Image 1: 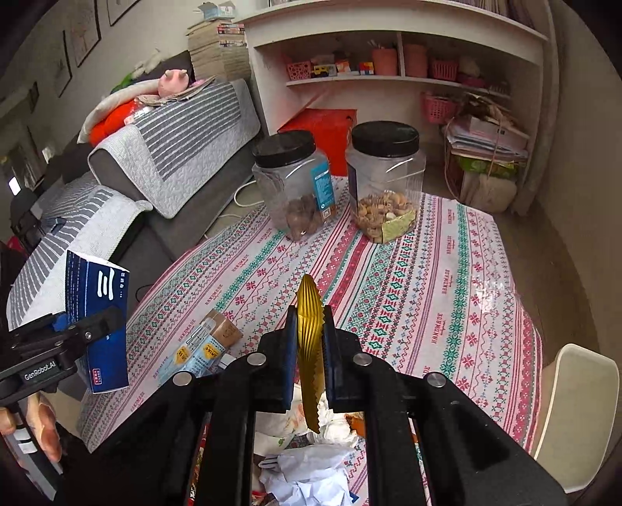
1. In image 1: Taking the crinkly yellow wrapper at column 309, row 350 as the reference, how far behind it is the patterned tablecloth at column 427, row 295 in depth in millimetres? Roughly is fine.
Approximately 183 millimetres.
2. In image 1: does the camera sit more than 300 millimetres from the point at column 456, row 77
Yes.
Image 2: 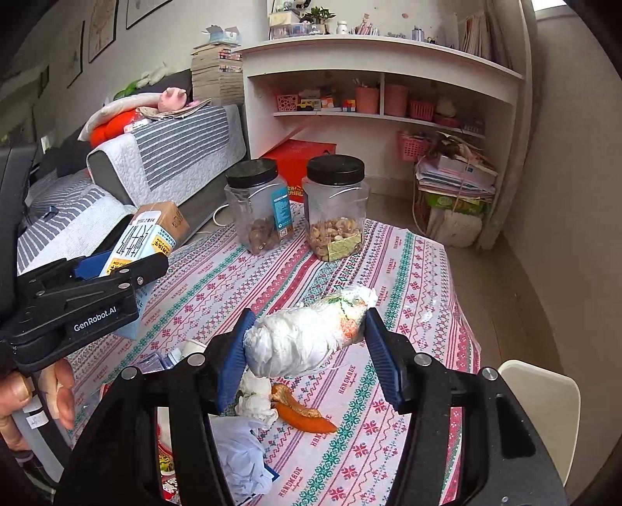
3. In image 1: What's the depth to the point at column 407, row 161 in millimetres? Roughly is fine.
Approximately 273 millimetres.
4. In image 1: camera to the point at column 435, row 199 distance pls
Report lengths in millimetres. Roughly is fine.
Approximately 411 millimetres.
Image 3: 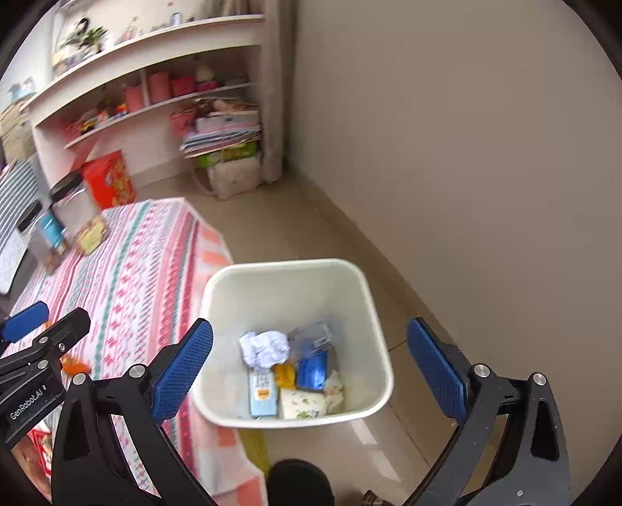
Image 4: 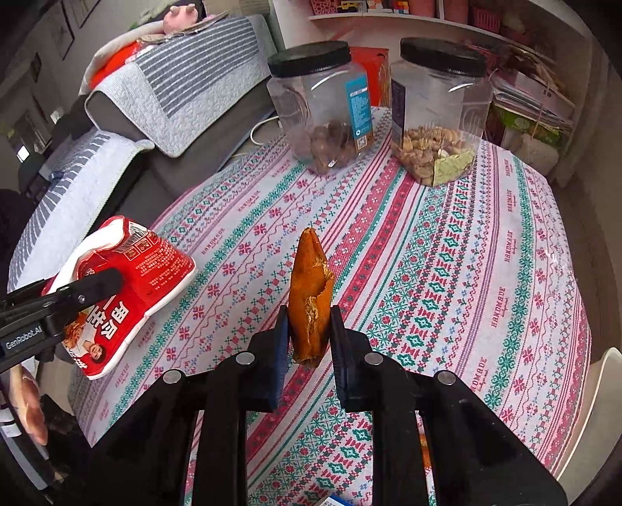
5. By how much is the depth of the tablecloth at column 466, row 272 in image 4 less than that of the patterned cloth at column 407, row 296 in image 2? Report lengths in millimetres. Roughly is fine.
147 millimetres.
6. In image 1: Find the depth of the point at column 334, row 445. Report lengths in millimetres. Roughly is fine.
Approximately 155 millimetres.
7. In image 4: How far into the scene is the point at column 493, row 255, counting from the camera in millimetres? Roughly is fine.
Approximately 193 millimetres.
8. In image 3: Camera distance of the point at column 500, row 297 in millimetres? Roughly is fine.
Approximately 316 millimetres.
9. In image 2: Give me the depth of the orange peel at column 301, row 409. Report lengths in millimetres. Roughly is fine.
Approximately 215 millimetres.
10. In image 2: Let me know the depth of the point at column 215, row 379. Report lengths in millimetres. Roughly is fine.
Approximately 66 millimetres.
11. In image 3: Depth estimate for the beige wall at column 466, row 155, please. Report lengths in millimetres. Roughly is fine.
Approximately 317 millimetres.
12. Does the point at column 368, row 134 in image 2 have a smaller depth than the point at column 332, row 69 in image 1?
No.
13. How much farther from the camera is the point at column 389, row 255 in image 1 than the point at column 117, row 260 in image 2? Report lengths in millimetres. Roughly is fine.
198 millimetres.
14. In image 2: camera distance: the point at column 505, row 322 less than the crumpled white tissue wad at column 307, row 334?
No.
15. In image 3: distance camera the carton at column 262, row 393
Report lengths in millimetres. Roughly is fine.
Approximately 400 millimetres.
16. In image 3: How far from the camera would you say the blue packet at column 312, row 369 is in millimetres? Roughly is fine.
Approximately 433 millimetres.
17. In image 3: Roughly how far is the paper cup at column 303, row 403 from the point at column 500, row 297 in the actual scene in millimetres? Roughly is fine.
Approximately 399 millimetres.
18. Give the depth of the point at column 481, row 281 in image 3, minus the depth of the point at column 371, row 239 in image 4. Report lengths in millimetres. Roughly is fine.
114 millimetres.
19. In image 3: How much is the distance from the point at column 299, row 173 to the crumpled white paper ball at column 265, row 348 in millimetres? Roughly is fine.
Approximately 732 millimetres.
